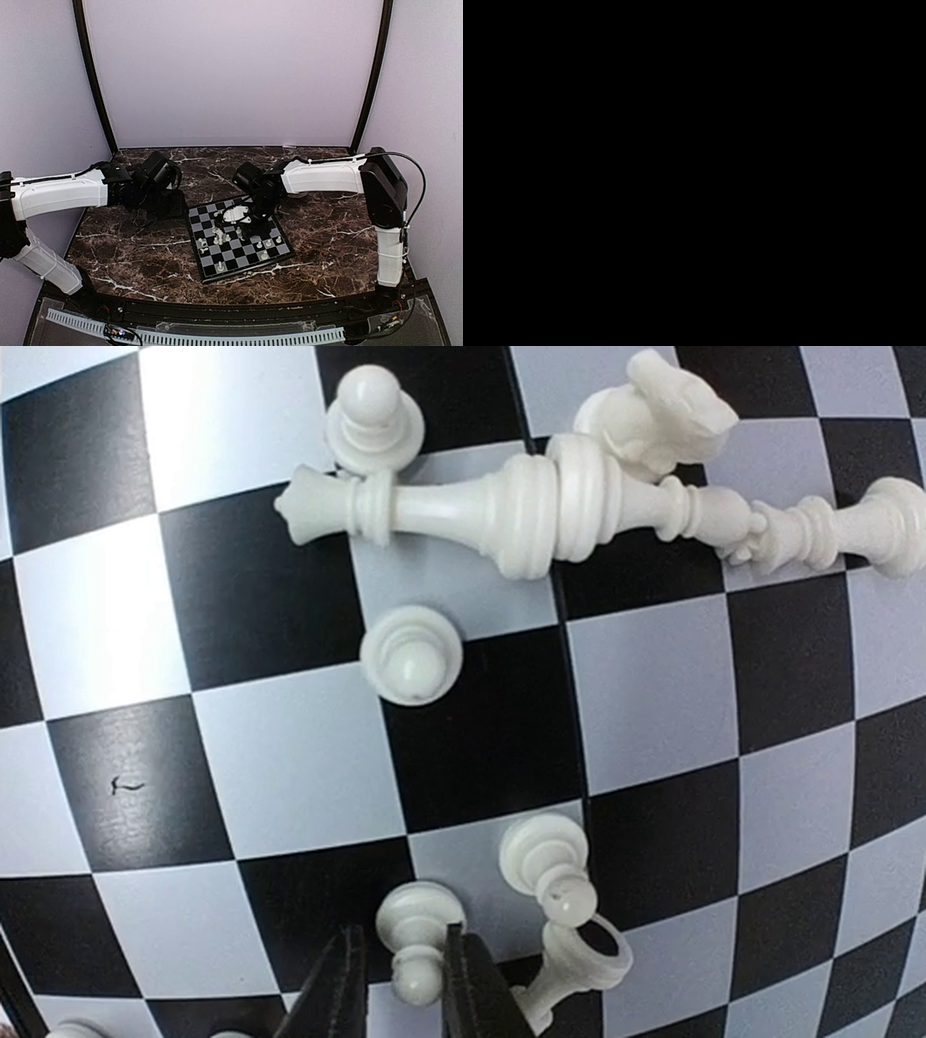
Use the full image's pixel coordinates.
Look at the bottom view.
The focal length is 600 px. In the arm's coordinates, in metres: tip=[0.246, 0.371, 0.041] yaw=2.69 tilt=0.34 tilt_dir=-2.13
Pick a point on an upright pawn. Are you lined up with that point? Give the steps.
Upright pawn: at (549, 861)
Going straight down, the gripper lands at: (402, 929)
Offset right in the image: about 0.023 m
Offset up in the image: about 0.018 m
Image right, in the arm's axes = (cos(yaw), sin(yaw)) = (cos(2.69), sin(2.69)) = (-0.900, 0.436)
Image up, in the arm's axes = (-sin(yaw), cos(yaw)) = (-0.436, -0.900)
Move = offset right * image right + offset up * image up = 0.023 * (-0.900, 0.436) + 0.018 * (-0.436, -0.900) = (-0.029, -0.006) m
Goal = tip + move = (0.246, 0.371) + (-0.029, -0.006) = (0.217, 0.365) m
Length of the move = sqrt((-0.029)^2 + (-0.006)^2) = 0.030 m
Lined up (within 0.02 m)? 0.030 >= 0.02, so no
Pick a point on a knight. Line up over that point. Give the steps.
Knight: at (654, 414)
Going straight down, the gripper lands at: (402, 929)
Offset right in the image: about 0.034 m
Offset up in the image: about 0.086 m
Image right, in the arm's axes = (cos(yaw), sin(yaw)) = (cos(2.69), sin(2.69)) = (-0.900, 0.436)
Image up, in the arm's axes = (-sin(yaw), cos(yaw)) = (-0.436, -0.900)
Move = offset right * image right + offset up * image up = 0.034 * (-0.900, 0.436) + 0.086 * (-0.436, -0.900) = (-0.068, -0.063) m
Goal = tip + move = (0.246, 0.371) + (-0.068, -0.063) = (0.178, 0.308) m
Length of the move = sqrt((-0.068)^2 + (-0.063)^2) = 0.093 m
Lined up before the move (within 0.02 m)? 0.093 >= 0.02, so no
